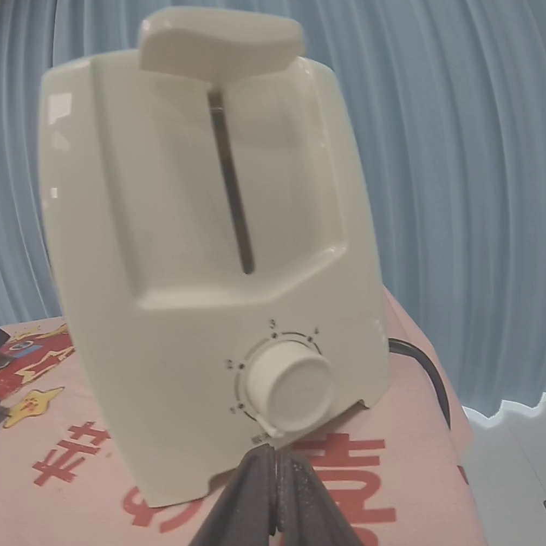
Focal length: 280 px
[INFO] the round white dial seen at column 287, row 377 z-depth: 8.4 centimeters.
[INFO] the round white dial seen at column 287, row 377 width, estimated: 2.9 centimeters.
